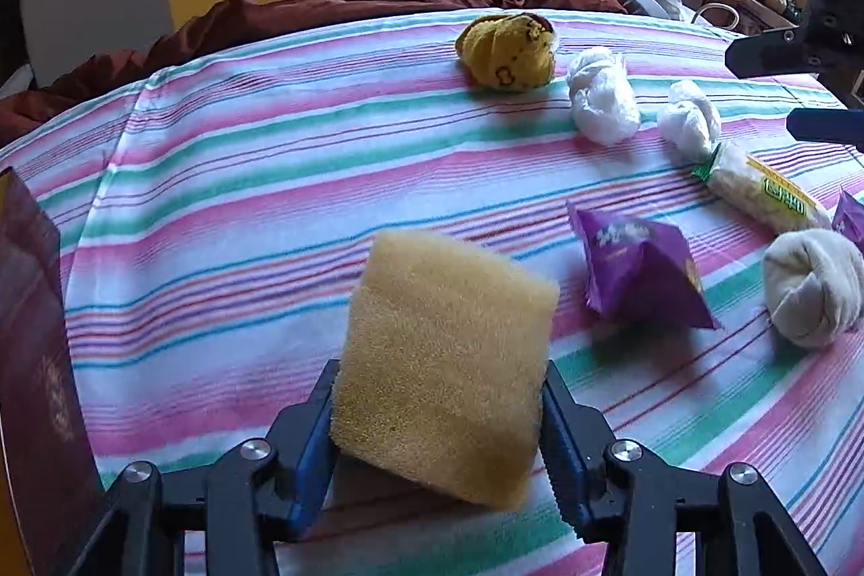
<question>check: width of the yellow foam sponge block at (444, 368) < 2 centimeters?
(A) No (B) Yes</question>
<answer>A</answer>
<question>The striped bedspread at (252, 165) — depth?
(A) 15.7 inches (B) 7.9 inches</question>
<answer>B</answer>
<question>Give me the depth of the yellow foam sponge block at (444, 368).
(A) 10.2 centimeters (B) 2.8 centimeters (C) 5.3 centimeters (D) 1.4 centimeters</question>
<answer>A</answer>
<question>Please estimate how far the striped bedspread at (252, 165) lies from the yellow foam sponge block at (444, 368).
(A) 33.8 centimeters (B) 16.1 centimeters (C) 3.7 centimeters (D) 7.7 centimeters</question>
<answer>B</answer>
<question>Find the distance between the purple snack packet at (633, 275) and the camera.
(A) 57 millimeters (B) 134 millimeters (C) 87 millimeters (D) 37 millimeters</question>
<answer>B</answer>
